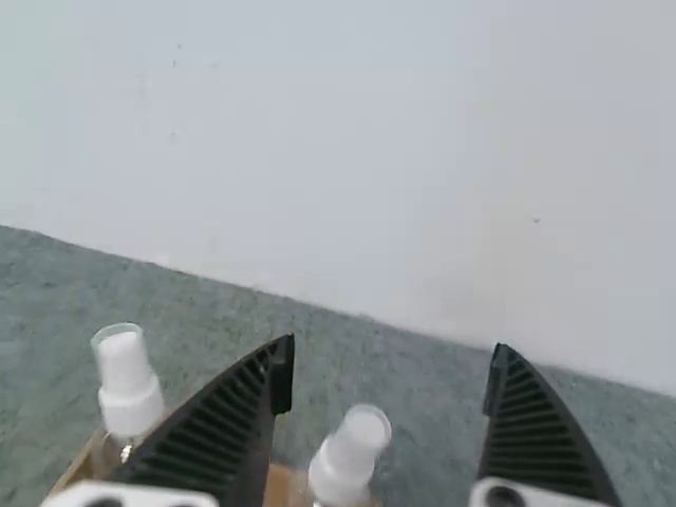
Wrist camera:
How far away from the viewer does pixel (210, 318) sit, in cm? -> 39.4 cm.
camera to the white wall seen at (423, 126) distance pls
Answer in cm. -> 31.5 cm.
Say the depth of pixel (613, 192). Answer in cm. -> 31.9 cm.
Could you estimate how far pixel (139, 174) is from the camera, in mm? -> 379 mm.
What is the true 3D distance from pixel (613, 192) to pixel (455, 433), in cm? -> 20.1 cm.
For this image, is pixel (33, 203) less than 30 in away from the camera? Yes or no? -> Yes.
